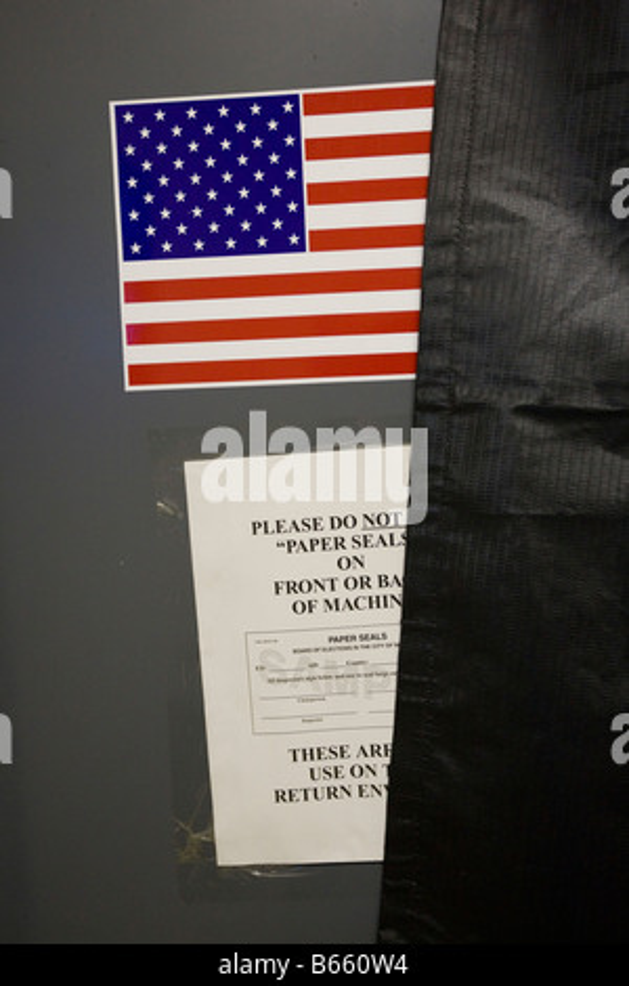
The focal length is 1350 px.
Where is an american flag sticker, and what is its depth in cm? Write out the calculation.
Location: (271, 233)
Edge pixels: (124, 309), (426, 158)
Size in the image = √((426 − 124)² + (309 − 158)²) = 338 px
Actual size ≈ 23.3 cm
Distance from the camera = focal length × actual size / size in the image = 1350 × 23.3 / 338 = 93.1 cm
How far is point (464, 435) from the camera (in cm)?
91.2
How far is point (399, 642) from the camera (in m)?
0.933
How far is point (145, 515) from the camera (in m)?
0.950
